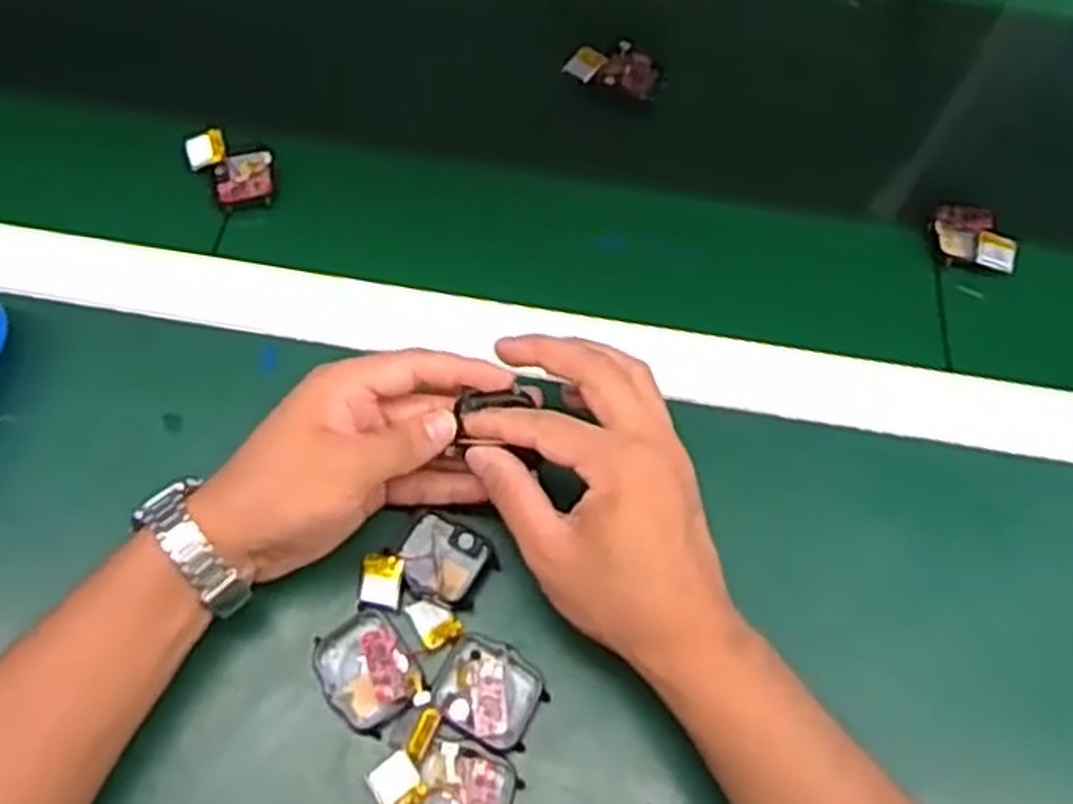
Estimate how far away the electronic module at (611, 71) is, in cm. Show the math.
Edges: (571, 55), (658, 82)
Physical span ≈ 5.9 cm
Span in pixels = √((658 − 571)² + (82 − 55)²) = 91 px
Focal length ≈ 980 px
Distance from the camera = focal length × physical span ÷ span in pixels = 980 × 5.9 ÷ 91 = 63.5 cm
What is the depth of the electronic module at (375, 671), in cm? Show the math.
Edges: (337, 626), (399, 716)
Physical span ≈ 4.8 cm
Span in pixels = √((399 − 337)² + (716 − 626)²) = 109 px
Distance from the camera = focal length × physical span ÷ span in pixels = 980 × 4.8 ÷ 109 = 43.2 cm
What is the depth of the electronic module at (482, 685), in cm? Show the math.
Edges: (441, 667), (534, 715)
Physical span ≈ 4.6 cm
Span in pixels = √((534 − 441)² + (715 − 667)²) = 105 px
Distance from the camera = focal length × physical span ÷ span in pixels = 980 × 4.6 ÷ 105 = 42.9 cm
